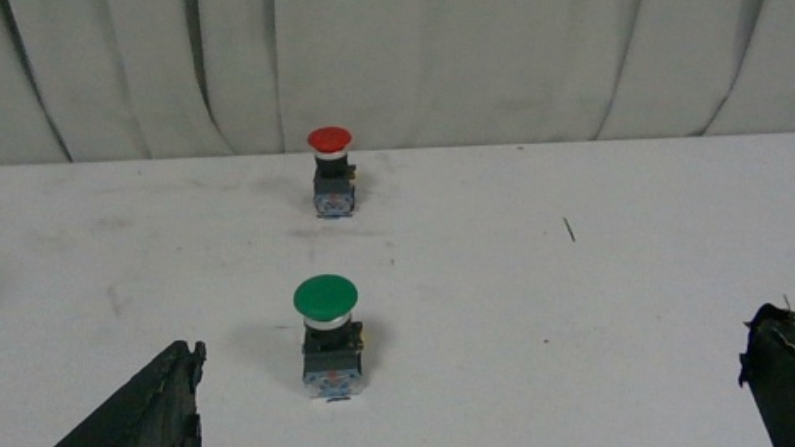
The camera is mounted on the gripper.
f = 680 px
1. Euclidean distance, fingertips → the green-capped button seen at (324, 298), in inches?
12.1 in.
